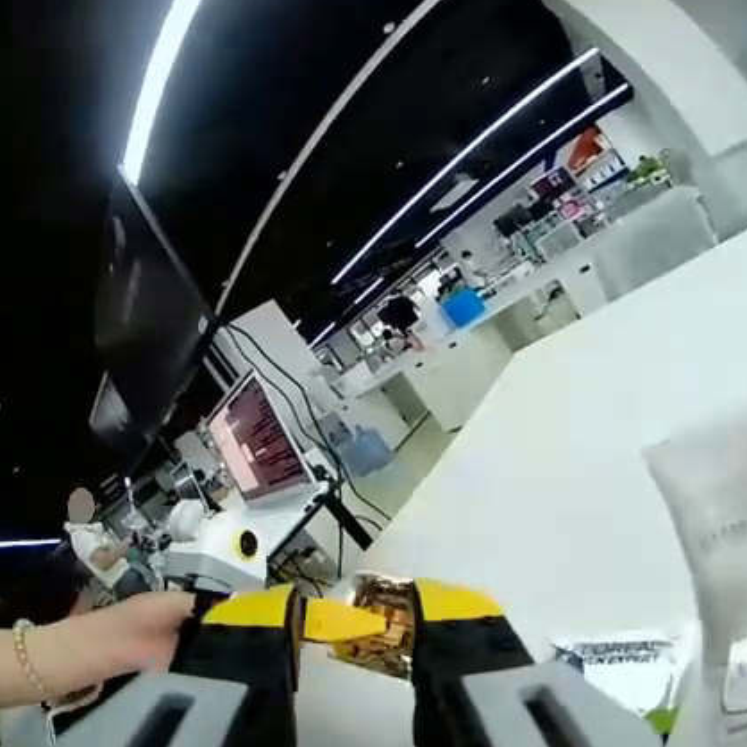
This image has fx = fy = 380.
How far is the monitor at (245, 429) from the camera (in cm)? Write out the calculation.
Real size ≈ 21.5 cm
Edges: (227, 396), (280, 490)
Size in pixels = √((280 − 227)² + (490 − 396)²) = 108 px
Depth = focal length × real size ÷ size in pixels = 380 × 21.5 ÷ 108 = 75.6 cm
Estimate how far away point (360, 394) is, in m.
3.638
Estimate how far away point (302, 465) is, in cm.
62.5
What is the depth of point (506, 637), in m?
0.072
